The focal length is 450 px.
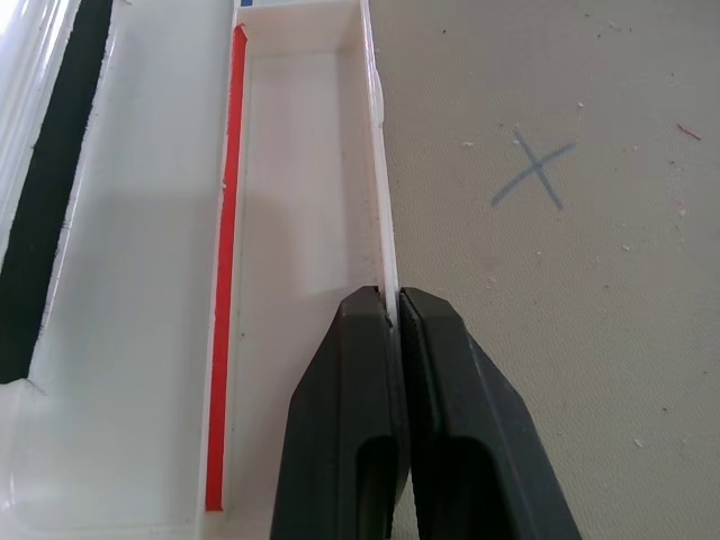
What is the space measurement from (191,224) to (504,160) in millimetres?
91

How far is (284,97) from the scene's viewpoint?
13.8 centimetres

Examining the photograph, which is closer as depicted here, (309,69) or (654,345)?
(654,345)

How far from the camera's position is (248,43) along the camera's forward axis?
14.2cm

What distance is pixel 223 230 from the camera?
0.12 m

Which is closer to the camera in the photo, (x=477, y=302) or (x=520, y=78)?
(x=477, y=302)

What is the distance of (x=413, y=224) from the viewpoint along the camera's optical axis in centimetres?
11.9

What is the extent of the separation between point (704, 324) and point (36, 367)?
0.17 meters

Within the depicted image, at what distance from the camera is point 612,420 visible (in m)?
0.10

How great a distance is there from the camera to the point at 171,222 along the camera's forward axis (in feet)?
0.40

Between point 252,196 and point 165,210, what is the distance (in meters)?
0.02

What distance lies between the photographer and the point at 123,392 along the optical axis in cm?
10.2

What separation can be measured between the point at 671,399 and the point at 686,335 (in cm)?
1.8

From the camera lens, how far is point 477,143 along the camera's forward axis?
131 millimetres

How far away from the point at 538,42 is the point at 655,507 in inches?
5.52

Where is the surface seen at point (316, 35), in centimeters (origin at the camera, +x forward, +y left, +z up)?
(14.4, 1.4, 7.8)

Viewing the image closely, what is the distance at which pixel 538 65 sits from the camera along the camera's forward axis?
0.14m

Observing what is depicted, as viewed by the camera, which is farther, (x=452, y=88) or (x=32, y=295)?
(x=452, y=88)

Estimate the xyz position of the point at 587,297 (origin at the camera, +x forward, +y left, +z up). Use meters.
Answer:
(0.113, -0.058, -0.006)

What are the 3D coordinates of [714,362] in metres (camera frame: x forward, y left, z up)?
(0.107, -0.087, -0.022)

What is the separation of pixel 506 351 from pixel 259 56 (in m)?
0.12
